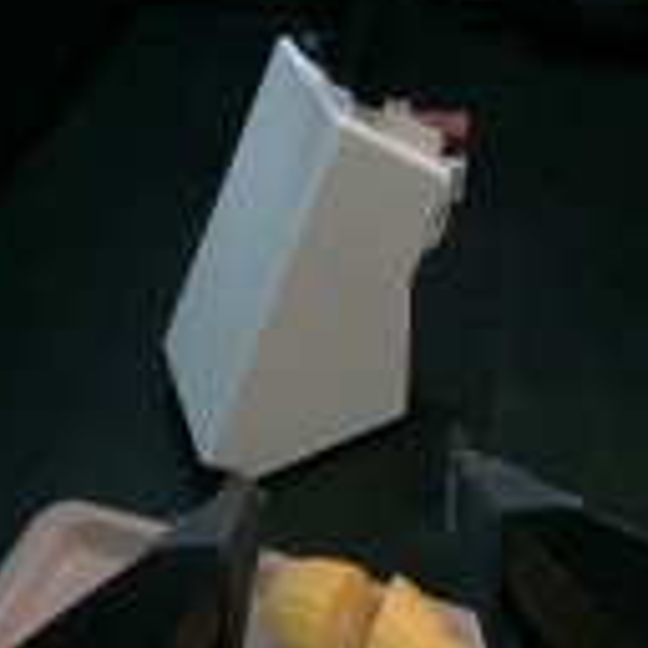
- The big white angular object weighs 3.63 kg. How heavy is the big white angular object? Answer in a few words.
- 3.63 kg
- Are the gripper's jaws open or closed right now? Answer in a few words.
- They are open
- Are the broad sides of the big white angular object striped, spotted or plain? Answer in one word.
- plain
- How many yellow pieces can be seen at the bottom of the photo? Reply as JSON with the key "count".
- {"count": 2}
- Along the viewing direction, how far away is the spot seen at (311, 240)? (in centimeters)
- In camera coordinates, the spot seen at (311, 240) has a depth of 33.0 centimeters.
